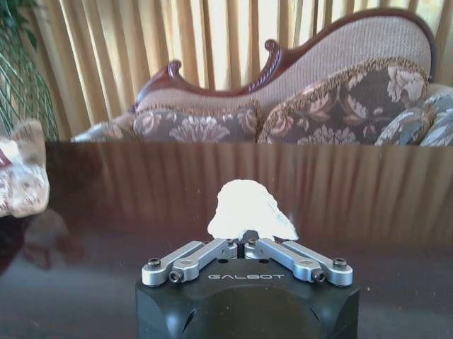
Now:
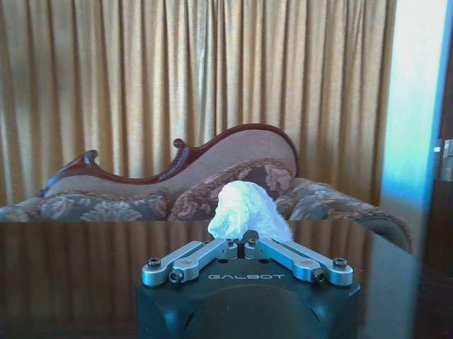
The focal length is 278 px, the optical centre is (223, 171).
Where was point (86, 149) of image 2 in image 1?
[170, 59]
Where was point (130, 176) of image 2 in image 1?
[216, 88]
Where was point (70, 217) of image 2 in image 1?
[159, 133]
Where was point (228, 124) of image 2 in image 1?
[333, 16]
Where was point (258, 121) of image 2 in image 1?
[377, 3]
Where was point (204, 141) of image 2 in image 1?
[301, 41]
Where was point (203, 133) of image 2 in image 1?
[300, 30]
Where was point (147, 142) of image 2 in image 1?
[233, 47]
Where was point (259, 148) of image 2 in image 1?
[379, 44]
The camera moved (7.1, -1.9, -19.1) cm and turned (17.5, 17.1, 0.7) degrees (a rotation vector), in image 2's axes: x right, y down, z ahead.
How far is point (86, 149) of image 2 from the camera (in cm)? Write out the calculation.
Match in image 1: (170, 59)
Lens distortion: small
With the camera's turn undone = (170, 59) rotated by (-17.5, -17.1, -0.7) degrees = (82, 145)
Parallax in x = 82 - 86 = -4 px, too small to triangulate
Depth ≈ 229.3 cm
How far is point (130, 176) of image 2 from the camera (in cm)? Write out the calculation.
Match in image 1: (216, 88)
Lens distortion: small
With the camera's turn undone = (216, 88) rotated by (-17.5, -17.1, -0.7) degrees = (131, 174)
Parallax in y = 174 - 176 = -2 px, too small to triangulate
Depth ≈ 232.9 cm
